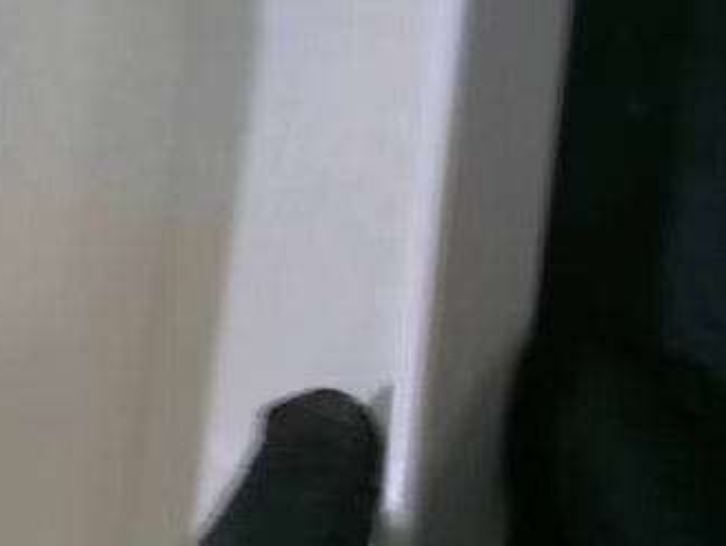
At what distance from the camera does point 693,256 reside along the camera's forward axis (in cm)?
10.1

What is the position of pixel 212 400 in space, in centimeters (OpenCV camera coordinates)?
(-2.4, 2.0, 14.4)

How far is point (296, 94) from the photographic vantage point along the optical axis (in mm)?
139

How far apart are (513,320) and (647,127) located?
0.108 ft

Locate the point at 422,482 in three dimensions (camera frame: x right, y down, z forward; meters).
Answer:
(0.005, 0.018, 0.077)

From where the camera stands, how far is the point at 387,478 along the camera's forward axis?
3.06 inches

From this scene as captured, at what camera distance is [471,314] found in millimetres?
84

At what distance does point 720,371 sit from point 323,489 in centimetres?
4.8

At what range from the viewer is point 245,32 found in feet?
0.507

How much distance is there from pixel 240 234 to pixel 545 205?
5.5 cm

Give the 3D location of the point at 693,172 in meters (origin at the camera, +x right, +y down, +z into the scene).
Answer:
(0.037, -0.011, 0.103)

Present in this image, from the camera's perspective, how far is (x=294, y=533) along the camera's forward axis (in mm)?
67

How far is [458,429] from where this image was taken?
8.1 cm

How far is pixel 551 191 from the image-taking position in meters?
0.107

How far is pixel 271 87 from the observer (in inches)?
5.61

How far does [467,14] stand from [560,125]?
0.025m
